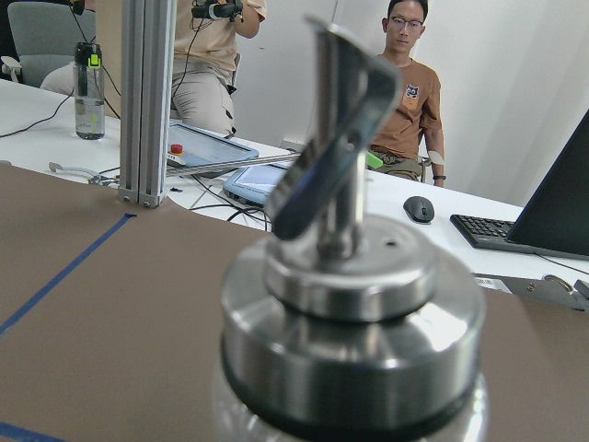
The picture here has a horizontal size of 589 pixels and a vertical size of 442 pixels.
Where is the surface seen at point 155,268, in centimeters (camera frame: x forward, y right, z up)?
(54.7, -18.0, -6.3)

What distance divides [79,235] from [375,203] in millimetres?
735

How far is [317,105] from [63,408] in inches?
13.89

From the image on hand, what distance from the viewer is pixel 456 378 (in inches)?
6.53

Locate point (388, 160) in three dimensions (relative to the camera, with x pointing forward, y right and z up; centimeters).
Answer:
(199.3, 43.7, 27.6)

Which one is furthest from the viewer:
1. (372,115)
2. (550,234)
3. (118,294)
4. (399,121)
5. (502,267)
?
(399,121)

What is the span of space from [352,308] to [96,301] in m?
0.40

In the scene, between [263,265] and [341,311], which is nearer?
[341,311]

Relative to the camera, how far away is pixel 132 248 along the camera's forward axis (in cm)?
57.4

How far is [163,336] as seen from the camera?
1.485 ft

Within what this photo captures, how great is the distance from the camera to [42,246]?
54.1 cm

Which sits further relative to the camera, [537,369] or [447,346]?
[537,369]

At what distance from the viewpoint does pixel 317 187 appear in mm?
161

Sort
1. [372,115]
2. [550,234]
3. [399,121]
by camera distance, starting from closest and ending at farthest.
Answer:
[372,115]
[550,234]
[399,121]

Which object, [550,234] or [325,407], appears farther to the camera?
[550,234]

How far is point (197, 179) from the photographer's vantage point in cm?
102.3

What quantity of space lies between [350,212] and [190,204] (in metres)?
0.79

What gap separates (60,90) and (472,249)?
1348 mm

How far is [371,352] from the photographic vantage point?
156mm

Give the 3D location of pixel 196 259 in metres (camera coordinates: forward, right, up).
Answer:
(0.581, -0.135, -0.054)

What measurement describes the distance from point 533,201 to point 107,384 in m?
0.66

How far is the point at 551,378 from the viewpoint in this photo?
0.52m

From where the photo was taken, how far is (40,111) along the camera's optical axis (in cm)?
120.6
